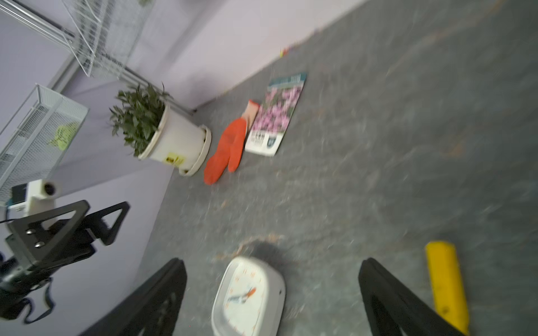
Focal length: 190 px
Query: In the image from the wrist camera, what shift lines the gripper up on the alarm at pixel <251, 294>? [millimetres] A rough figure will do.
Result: 25 mm to the left; 156 mm down.
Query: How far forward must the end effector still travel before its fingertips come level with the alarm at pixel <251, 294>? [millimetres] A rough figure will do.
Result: 81 mm.
